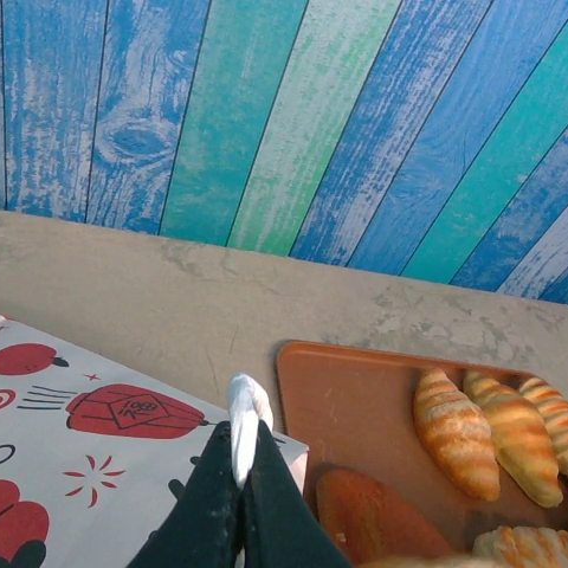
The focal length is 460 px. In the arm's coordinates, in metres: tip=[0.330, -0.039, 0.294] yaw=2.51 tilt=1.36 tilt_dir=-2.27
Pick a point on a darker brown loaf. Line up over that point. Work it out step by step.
Darker brown loaf: at (378, 515)
Where the gripper would land: (240, 444)
Offset right in the image ≈ 0.182 m
Offset up in the image ≈ 0.108 m (measured parallel to the ground, though from here the point appears below the landing spot)
Image right, in the arm's axes = (cos(yaw), sin(yaw)) = (cos(2.51), sin(2.51)) = (-0.807, 0.590)
Image up, in the arm's axes = (-sin(yaw), cos(yaw)) = (-0.590, -0.807)
Move = offset right × image right + offset up × image up = 0.182 × (-0.807, 0.590) + 0.108 × (-0.590, -0.807) = (-0.211, 0.020) m
Target = tip + move = (0.330, -0.039) + (-0.211, 0.020) = (0.119, -0.019) m
Distance to move = √((-0.211)² + 0.020²) = 0.212 m
Lined up already (within 0.02 m)? 0.212 ≥ 0.02, so no
